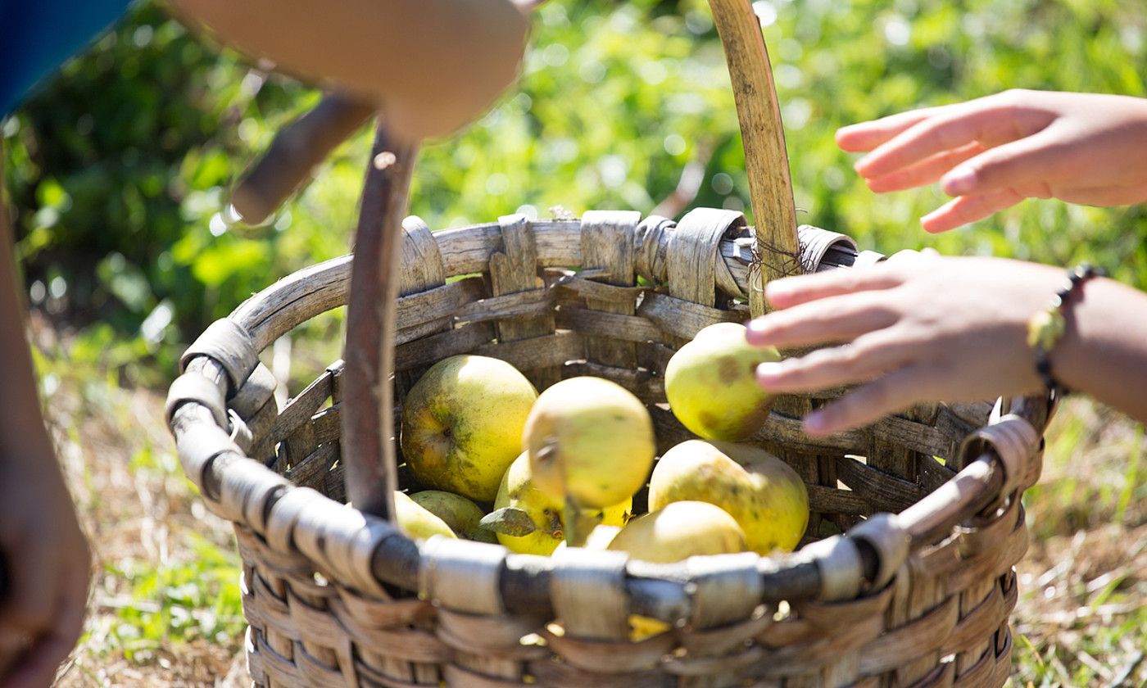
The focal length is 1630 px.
How long is it, the yellow apple seen at [736, 490]?
A. 7.7 centimetres
B. 4.5 centimetres
Answer:
A. 7.7 centimetres
Any idea how wide the green apple seen at [537, 513] is?
A. 1.6 centimetres
B. 6.7 centimetres
C. 3.3 centimetres
Answer:
B. 6.7 centimetres
Tell me how far it is between the yellow apple seen at [736, 490] and the green apple seen at [537, 513].
A. 3.5 centimetres
B. 6.2 centimetres
C. 11.0 centimetres
Answer:
C. 11.0 centimetres
